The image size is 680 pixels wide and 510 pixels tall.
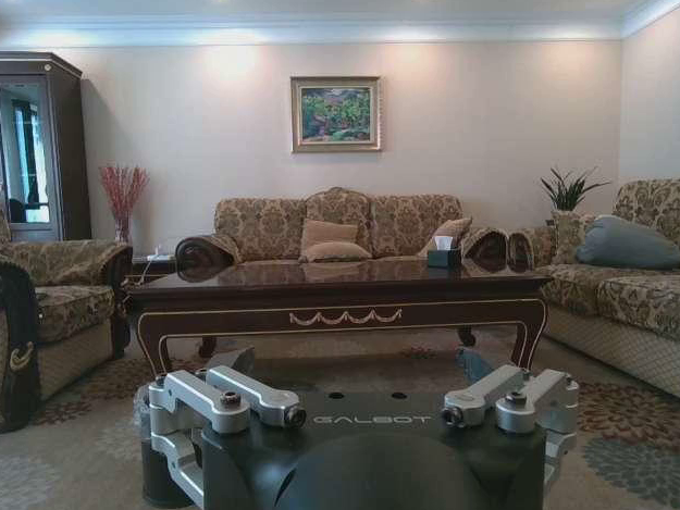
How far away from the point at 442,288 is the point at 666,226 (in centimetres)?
155.8

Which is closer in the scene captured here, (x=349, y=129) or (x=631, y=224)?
(x=631, y=224)

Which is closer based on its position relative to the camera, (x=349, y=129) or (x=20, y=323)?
(x=20, y=323)

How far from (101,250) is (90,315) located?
0.481 metres

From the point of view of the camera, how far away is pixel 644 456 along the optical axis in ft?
4.330

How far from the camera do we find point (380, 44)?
3.776 metres

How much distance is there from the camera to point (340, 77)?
3749mm

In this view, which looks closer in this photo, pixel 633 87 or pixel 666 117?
pixel 666 117

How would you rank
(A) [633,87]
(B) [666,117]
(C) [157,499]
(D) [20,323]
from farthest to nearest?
1. (A) [633,87]
2. (B) [666,117]
3. (D) [20,323]
4. (C) [157,499]

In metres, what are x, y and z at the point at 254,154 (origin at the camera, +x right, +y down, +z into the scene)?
(-0.766, -0.891, 3.793)

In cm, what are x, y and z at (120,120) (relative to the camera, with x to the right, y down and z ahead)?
(-193.4, -118.9, 371.5)

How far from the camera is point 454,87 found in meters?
3.829

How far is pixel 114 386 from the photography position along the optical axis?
2.013 m

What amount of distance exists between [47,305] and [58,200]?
1.980 metres

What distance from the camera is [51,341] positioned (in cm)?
179.9

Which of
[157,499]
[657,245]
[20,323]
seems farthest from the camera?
[657,245]

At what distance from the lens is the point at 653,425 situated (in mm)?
1505

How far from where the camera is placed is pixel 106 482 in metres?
1.256

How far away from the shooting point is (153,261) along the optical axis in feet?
9.779

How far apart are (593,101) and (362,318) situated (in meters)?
3.527

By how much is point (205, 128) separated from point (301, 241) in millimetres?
1373

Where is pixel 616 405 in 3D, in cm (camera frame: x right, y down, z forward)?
(109.6, 59.6, 168.0)

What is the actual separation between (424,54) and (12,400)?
12.430 ft
